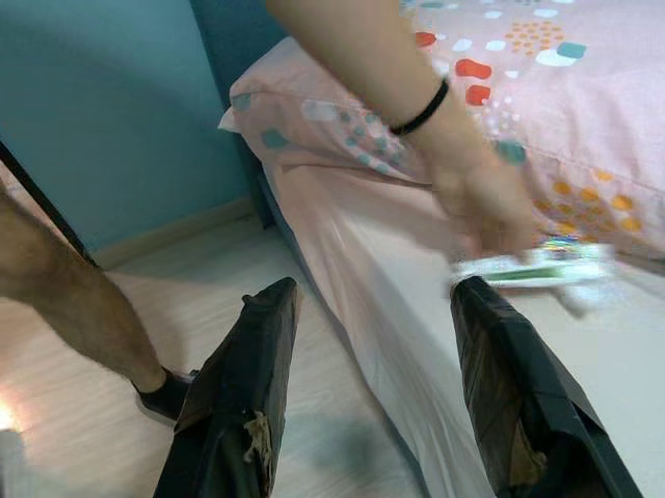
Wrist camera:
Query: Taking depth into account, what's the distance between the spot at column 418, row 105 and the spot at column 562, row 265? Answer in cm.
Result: 22.2
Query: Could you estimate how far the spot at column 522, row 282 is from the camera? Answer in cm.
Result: 39.5
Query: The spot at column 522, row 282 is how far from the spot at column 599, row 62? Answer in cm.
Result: 21.5
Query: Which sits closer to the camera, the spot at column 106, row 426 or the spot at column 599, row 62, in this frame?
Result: spot at column 599, row 62
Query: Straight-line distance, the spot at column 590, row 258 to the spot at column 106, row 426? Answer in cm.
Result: 85.6
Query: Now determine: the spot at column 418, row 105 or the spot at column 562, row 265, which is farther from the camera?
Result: spot at column 562, row 265
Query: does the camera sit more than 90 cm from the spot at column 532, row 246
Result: no
